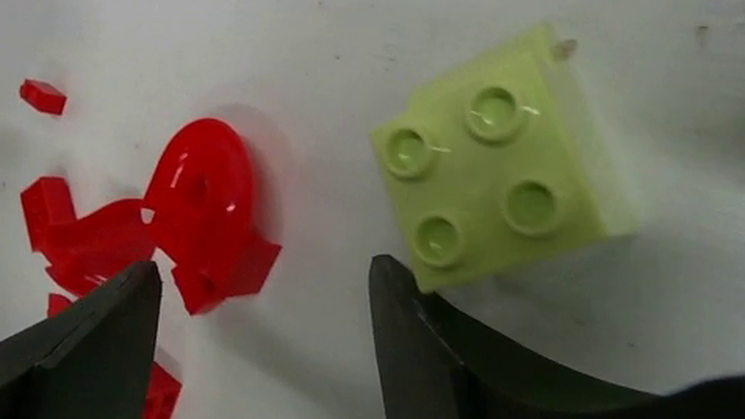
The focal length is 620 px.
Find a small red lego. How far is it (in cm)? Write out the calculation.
Location: (41, 96)
Endpoints: (21, 88), (65, 106)
Span in pixels = sqrt((65 - 21)^2 + (106 - 88)^2) = 48 px
True span ≈ 1.8 cm
Depth = focal length * true span / span in pixels = 620 * 1.8 / 48 = 23.2 cm
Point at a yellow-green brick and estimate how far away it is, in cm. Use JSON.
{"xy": [493, 161], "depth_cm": 9.8}
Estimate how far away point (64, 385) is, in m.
0.09
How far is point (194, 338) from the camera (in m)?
0.19
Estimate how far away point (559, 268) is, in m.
0.13
